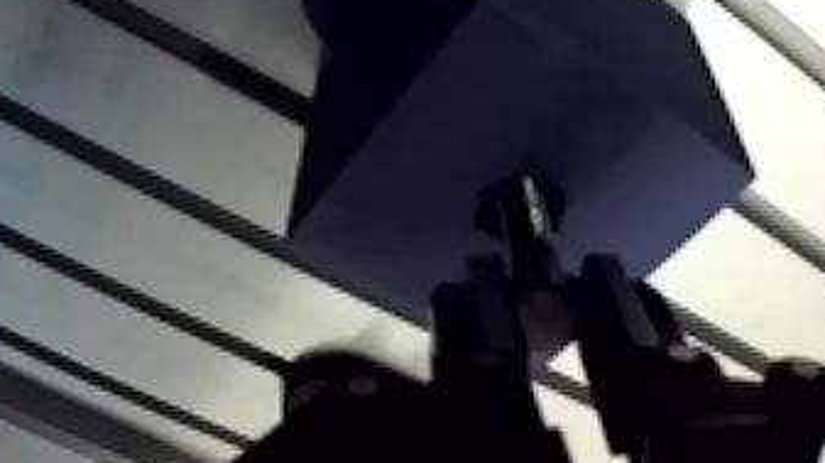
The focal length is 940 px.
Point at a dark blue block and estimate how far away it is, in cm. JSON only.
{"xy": [510, 67], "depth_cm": 17.9}
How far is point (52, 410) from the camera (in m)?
0.356
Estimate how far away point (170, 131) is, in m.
0.276
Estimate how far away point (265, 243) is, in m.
0.307
